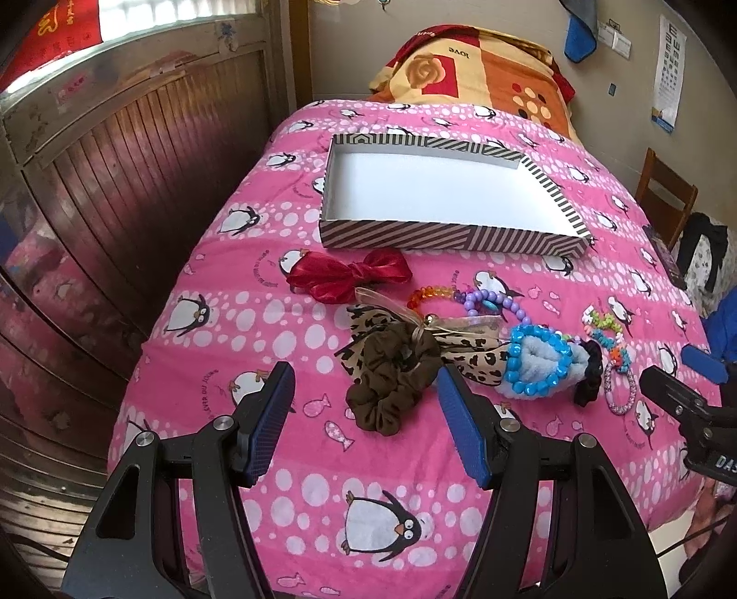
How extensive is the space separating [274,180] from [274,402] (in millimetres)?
340

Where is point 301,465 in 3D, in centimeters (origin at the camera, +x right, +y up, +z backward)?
(-4.2, -11.1, -16.7)

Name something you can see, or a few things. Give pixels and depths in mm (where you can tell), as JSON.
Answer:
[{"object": "brown scrunchie", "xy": [389, 385], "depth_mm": 185}, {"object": "wooden chair", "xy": [665, 194]}, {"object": "red bow", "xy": [347, 275], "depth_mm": 239}, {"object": "leopard bow", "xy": [479, 357], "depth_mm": 183}, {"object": "wood-panelled wall", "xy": [114, 184]}, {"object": "blue bead bracelet", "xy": [538, 363]}]

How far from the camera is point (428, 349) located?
197 millimetres

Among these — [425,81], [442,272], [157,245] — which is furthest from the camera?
[425,81]

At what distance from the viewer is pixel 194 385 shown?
0.193 meters

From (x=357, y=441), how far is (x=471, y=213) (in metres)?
0.290

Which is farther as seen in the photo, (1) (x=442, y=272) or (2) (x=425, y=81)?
(2) (x=425, y=81)

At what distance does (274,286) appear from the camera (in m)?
0.254

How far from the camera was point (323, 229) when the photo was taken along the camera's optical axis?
0.258 meters

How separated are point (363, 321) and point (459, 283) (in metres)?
0.107

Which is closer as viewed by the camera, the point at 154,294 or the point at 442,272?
the point at 442,272

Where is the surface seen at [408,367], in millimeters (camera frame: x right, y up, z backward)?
(32, -47, -200)

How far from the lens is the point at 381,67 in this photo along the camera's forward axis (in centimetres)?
65.0

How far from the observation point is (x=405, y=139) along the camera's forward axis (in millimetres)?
390

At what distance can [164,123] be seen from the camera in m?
0.285

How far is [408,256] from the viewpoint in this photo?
0.281 meters

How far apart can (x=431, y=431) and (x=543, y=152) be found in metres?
0.587
